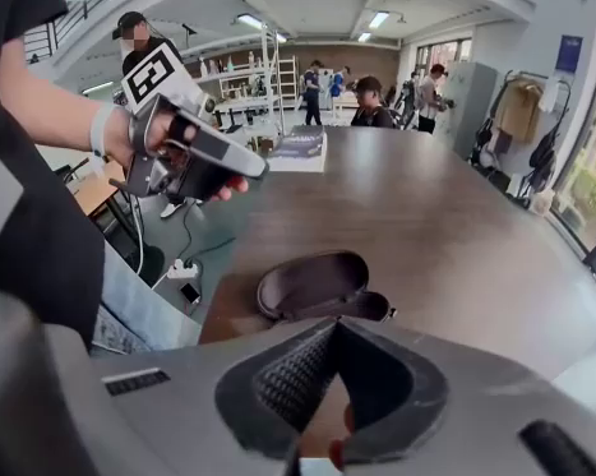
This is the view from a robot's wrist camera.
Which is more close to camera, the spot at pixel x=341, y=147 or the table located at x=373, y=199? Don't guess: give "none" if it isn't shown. Should be the table located at x=373, y=199.
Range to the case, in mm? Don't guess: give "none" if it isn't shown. 299mm from the camera.
